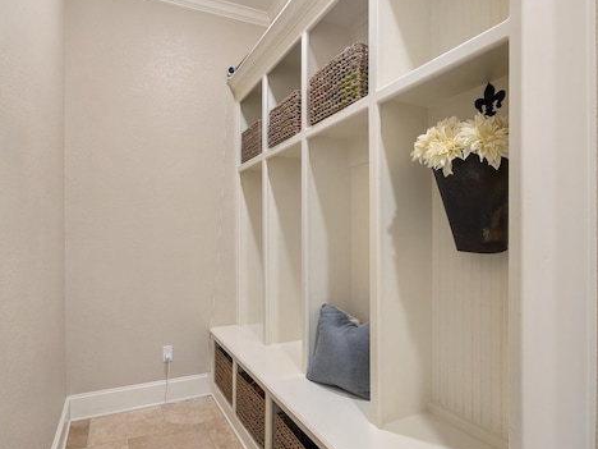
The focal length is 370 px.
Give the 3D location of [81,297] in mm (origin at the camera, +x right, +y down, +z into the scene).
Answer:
(-1459, 486, 2363)

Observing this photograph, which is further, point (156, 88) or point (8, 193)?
point (156, 88)

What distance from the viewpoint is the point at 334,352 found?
5.43ft

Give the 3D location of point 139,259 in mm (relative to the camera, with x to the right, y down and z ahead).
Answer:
(-1136, 246, 2550)

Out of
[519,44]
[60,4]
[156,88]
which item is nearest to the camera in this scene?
[519,44]

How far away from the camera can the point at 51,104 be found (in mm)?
1898

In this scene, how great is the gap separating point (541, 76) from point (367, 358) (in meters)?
1.18

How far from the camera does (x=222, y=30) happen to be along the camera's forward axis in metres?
2.83

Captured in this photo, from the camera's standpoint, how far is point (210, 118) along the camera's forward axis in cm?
278

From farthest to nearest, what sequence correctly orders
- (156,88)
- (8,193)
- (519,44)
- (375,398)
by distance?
1. (156,88)
2. (375,398)
3. (8,193)
4. (519,44)

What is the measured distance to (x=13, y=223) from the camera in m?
1.21

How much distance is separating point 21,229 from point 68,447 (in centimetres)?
149

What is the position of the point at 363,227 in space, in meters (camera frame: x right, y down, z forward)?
(0.33, 0.02, 1.96)

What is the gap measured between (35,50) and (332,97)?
1.28 m

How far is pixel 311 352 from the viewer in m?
1.82

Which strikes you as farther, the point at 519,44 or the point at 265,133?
the point at 265,133

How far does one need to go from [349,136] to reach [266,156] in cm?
64

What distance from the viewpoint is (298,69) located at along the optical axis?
2501mm

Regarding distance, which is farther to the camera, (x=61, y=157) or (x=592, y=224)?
(x=61, y=157)

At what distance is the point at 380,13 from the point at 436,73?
15.8 inches

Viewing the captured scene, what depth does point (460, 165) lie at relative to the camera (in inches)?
45.3

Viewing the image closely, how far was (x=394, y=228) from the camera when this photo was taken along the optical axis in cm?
142

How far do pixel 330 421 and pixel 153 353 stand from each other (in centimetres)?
166
